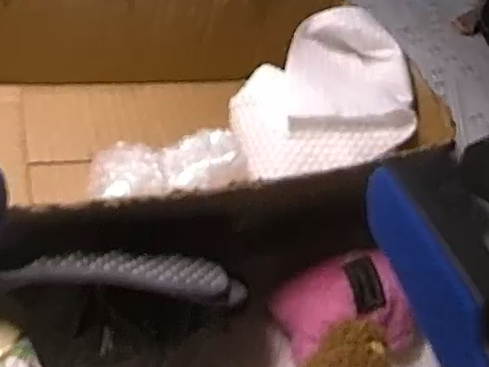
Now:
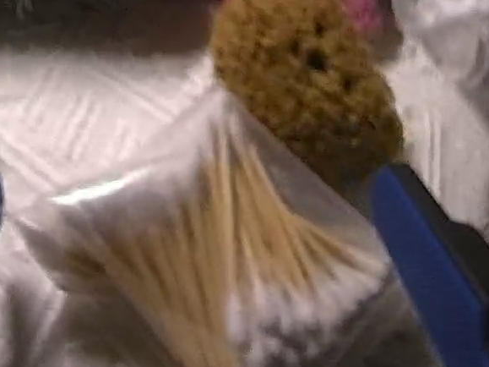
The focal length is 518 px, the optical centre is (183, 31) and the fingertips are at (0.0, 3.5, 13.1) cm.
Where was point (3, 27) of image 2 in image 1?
[88, 364]
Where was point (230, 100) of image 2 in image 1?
out of view
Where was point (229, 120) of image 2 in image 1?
out of view
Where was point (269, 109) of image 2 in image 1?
out of view
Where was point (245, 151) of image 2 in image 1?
out of view
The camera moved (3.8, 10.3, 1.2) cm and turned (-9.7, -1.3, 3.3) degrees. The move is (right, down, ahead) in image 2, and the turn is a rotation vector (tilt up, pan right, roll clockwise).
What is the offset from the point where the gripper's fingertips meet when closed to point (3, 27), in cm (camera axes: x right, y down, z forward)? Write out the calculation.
Same point in image 1: (88, 364)
Lens distortion: too large to triangulate
Depth ≈ 17.7 cm
Right of the camera ≈ -6.4 cm
Down from the camera ≈ -0.1 cm
From the fingertips = (right, down, depth) − fingertips = (-6.4, -0.1, 17.7) − (0.0, 3.5, 13.1) = (-6.4, -3.6, 4.6) cm
If I closed now, would that point be between the fingertips? no
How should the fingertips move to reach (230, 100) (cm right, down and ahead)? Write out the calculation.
Same point in image 1: out of view, so can't triangulate
Depth ≈ 13.6 cm
Right of the camera = (x − centre x) × depth ÷ focal length = (230 − 183) × 13.6 ÷ 518 = 1.2 cm
Down from the camera = (y − centre y) × depth ÷ focal length = (100 − 31) × 13.6 ÷ 518 = 1.8 cm
From the fingertips = (right, down, depth) − fingertips = (1.2, 1.8, 13.6) − (0.0, 3.5, 13.1) = (1.2, -1.7, 0.5) cm
If I closed now, would that point be between the fingertips? maybe
